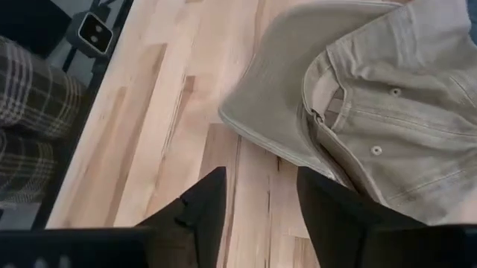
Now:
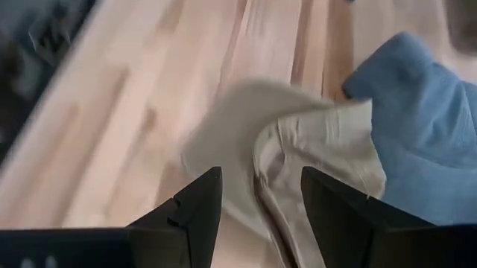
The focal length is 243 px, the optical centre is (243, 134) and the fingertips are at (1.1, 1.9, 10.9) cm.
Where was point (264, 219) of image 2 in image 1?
[323, 159]
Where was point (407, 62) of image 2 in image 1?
out of view
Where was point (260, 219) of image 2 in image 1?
[317, 158]
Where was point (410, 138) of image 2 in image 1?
out of view
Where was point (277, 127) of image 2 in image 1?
[327, 56]
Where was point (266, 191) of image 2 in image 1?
[324, 129]
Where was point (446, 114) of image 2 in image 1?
out of view
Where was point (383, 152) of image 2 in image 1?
out of view
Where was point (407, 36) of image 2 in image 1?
out of view
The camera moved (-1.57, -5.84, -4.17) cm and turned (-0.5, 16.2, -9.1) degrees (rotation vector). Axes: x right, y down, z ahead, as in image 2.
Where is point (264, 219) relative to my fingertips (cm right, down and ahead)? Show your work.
Same point in image 1: (323, 159)
Lens distortion: small
Corrected for the turn = (323, 159) rotated by (0.5, -16.2, 9.1) degrees = (247, 162)
Disparity in y = 162 - 219 = -57 px
Pixels from centre = 162 - 134 = 28 px
Depth = (focal length · move down - pixels from centre · move ahead) / disparity = (243 · (-5.84) - 28 · (-4.17)) / (-57) = (-1419.12 - (-116.76)) / (-57) = -1302.36 / (-57) = 22.8 cm
Right of the camera ≈ 2.1 cm
Down from the camera ≈ 8.1 cm
From the fingertips = (right, down, depth) - fingertips = (2.1, 8.1, 22.8) - (1.1, 1.9, 10.9) = (1.0, 6.2, 11.9) cm
Is that point where the fingertips would close? no
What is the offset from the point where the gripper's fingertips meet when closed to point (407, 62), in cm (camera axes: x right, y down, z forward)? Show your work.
Same point in image 1: out of view, so can't triangulate
Depth by eye ≈ 26.0 cm
Right of the camera ≈ 17.8 cm
Down from the camera ≈ -7.9 cm
From the fingertips = (right, down, depth) - fingertips = (17.8, -7.9, 26.0) - (1.1, 1.9, 10.9) = (16.7, -9.8, 15.1) cm
Is that point where the fingertips would close? no
